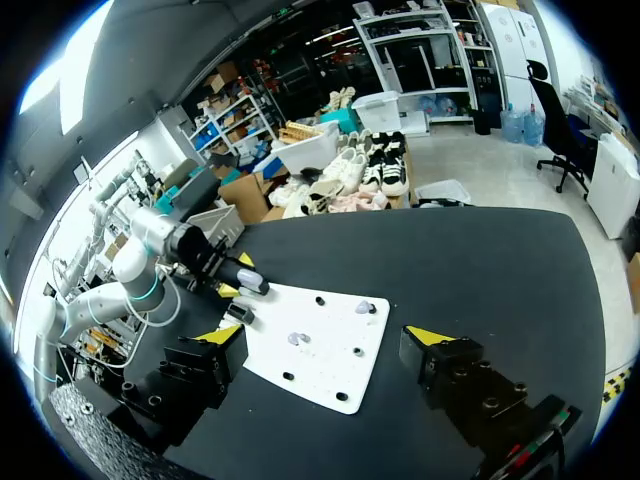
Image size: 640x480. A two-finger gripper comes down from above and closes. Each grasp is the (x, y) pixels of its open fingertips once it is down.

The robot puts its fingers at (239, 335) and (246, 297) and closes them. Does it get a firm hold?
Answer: No

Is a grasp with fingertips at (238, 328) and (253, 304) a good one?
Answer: Yes

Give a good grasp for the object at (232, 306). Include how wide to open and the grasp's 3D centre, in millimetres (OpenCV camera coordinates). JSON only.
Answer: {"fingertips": [[239, 327], [251, 305]], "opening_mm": 47, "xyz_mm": [-138, 115, 341]}

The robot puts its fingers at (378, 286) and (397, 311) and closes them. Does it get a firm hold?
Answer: No

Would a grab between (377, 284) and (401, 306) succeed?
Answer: No

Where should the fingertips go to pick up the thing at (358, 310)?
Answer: [[354, 301], [382, 324]]

